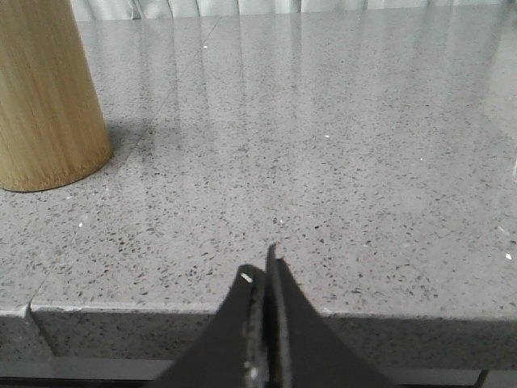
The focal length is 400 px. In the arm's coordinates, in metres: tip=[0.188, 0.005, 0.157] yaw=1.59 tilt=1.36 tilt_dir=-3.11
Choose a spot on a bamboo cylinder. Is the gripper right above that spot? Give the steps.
Bamboo cylinder: at (54, 141)
Spot straight below the gripper: below the picture
Gap right in the picture ≈ -0.130 m
Gap up in the picture ≈ 0.144 m
Picture right, in the arm's axes = (cos(yaw), sin(yaw)) = (cos(1.59), sin(1.59)) = (-0.019, 1.000)
Picture up, in the arm's axes = (-sin(yaw), cos(yaw)) = (-1.000, -0.019)
Move = gap right * picture right + gap up * picture up = -0.130 * (-0.019, 1.000) + 0.144 * (-1.000, -0.019) = (-0.142, -0.133) m
New position = tip + move = (0.188, 0.005) + (-0.142, -0.133) = (0.046, -0.128) m
Distance to move = sqrt((-0.142)^2 + (-0.133)^2) = 0.195 m
Lined up (within 0.02 m)? 0.195 >= 0.02, so no
